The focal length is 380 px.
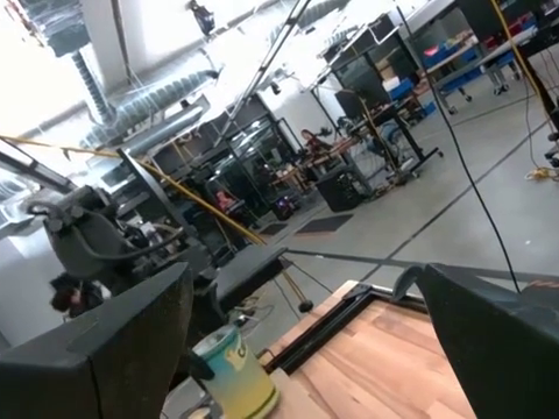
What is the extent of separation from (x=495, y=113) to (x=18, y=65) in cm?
538.3

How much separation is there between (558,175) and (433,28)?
2977mm

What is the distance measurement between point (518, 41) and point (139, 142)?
4.389m

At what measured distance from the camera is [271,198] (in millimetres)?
5686

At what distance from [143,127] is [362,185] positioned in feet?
10.195

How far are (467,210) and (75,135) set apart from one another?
4.260 m

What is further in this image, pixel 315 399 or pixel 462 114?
pixel 462 114

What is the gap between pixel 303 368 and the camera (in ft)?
2.523

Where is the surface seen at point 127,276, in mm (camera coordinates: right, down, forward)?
(-171, 75, 422)

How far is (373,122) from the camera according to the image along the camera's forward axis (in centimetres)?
461.7

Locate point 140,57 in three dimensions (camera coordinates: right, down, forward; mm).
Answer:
(-1522, -1661, 4122)

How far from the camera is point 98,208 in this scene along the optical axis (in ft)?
1.457

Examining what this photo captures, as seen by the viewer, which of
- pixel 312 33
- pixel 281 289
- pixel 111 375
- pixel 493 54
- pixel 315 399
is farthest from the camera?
pixel 312 33

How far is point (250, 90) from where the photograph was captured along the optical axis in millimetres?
5192

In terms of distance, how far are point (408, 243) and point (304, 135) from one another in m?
2.633

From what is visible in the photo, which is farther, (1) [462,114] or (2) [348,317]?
(1) [462,114]

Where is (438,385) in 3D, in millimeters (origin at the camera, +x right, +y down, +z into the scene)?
(221, 246, 521)

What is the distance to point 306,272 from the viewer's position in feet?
12.895

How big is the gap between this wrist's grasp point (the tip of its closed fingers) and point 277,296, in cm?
377.0

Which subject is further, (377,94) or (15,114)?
(377,94)

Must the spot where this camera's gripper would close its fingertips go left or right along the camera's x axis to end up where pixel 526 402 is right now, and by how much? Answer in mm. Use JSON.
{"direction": "right", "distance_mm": 37}

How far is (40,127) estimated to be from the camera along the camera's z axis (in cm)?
421.5

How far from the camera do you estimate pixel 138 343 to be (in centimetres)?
7.3

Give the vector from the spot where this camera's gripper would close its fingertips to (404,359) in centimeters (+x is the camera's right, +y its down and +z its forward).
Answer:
(19.4, 22.5, 50.3)

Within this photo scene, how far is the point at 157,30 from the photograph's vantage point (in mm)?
3818

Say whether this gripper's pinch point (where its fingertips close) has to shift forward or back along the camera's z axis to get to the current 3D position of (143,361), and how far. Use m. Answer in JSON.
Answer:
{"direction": "back", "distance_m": 0.033}

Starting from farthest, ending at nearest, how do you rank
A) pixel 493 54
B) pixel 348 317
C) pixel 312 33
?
pixel 312 33 → pixel 493 54 → pixel 348 317
